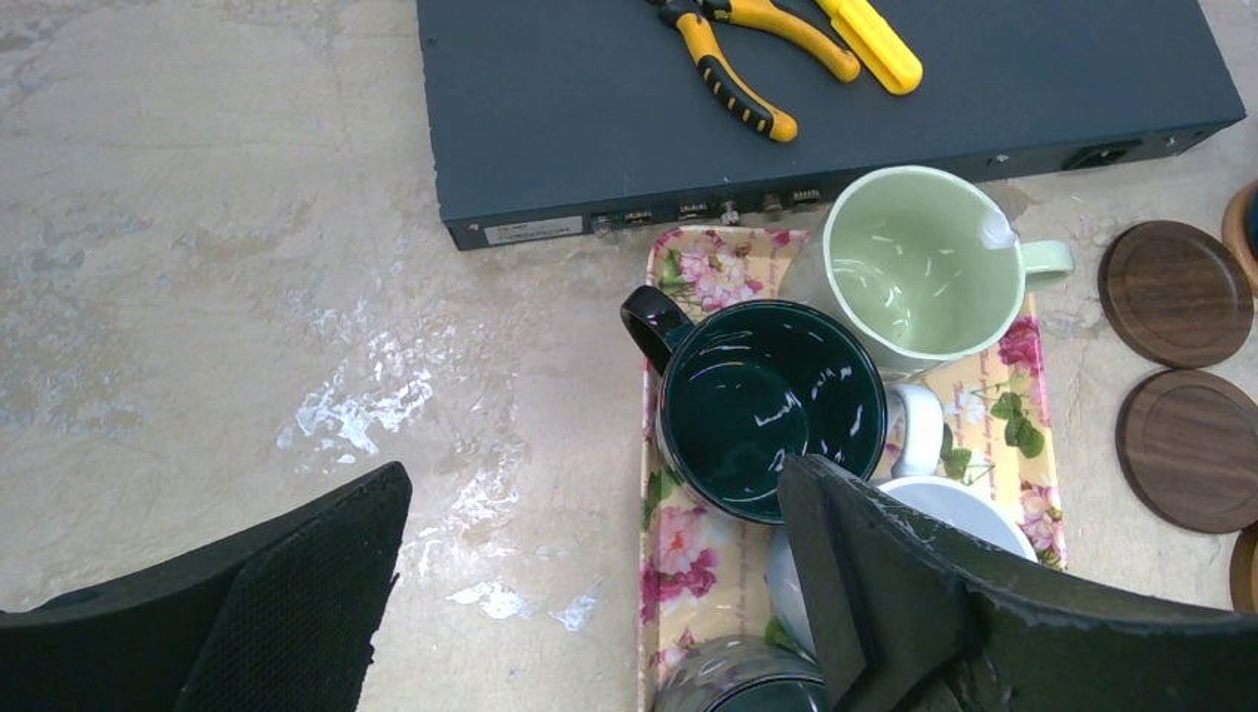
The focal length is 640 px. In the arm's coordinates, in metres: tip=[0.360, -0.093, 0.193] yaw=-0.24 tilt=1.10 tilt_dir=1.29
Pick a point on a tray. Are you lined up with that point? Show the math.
Tray: at (697, 273)
Going straight down, the gripper lands at: (596, 505)
Gap right in the image ≈ 0.052 m
Gap up in the image ≈ 0.123 m
Image right, in the arm's axes = (cos(yaw), sin(yaw)) = (cos(-0.24), sin(-0.24)) = (0.971, -0.238)
Image up, in the arm's axes = (-sin(yaw), cos(yaw)) = (0.238, 0.971)
Move = gap right · image right + gap up · image up = 0.052 · (0.971, -0.238) + 0.123 · (0.238, 0.971) = (0.080, 0.107) m
Goal = tip + move = (0.360, -0.093) + (0.080, 0.107) = (0.440, 0.014) m
Length of the move = √(0.080² + 0.107²) = 0.134 m
Lined up (within 0.02 m)? 0.134 ≥ 0.02, so no
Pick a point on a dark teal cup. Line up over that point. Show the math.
Dark teal cup: at (763, 408)
Going straight down, the gripper lands at: (596, 505)
Gap right in the image ≈ 0.081 m
Gap up in the image ≈ 0.046 m
Image right, in the arm's axes = (cos(yaw), sin(yaw)) = (cos(-0.24), sin(-0.24)) = (0.971, -0.238)
Image up, in the arm's axes = (-sin(yaw), cos(yaw)) = (0.238, 0.971)
Move = gap right · image right + gap up · image up = 0.081 · (0.971, -0.238) + 0.046 · (0.238, 0.971) = (0.090, 0.025) m
Goal = tip + move = (0.360, -0.093) + (0.090, 0.025) = (0.450, -0.068) m
Length of the move = √(0.090² + 0.025²) = 0.093 m
Lined up already (within 0.02 m)? 0.093 ≥ 0.02, so no
